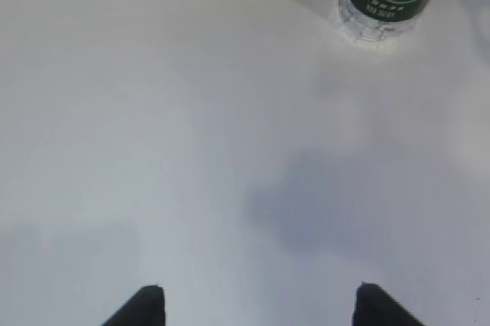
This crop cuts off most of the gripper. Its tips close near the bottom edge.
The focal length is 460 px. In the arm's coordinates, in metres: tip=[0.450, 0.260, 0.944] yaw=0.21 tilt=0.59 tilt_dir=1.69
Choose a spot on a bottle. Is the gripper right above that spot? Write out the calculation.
Bottle: at (376, 15)
Spot straight below the gripper: (239, 308)
Gap right in the picture ≈ 0.086 m
Gap up in the picture ≈ 0.186 m
Picture right, in the arm's axes = (cos(yaw), sin(yaw)) = (cos(0.21), sin(0.21)) = (0.978, 0.208)
Picture up, in the arm's axes = (-sin(yaw), cos(yaw)) = (-0.208, 0.978)
Move = gap right * picture right + gap up * picture up = 0.086 * (0.978, 0.208) + 0.186 * (-0.208, 0.978) = (0.045, 0.200) m
Goal = tip + move = (0.450, 0.260) + (0.045, 0.200) = (0.495, 0.460) m
Distance to move = sqrt(0.045^2 + 0.200^2) = 0.205 m
Lined up (within 0.02 m)? 0.205 >= 0.02, so no
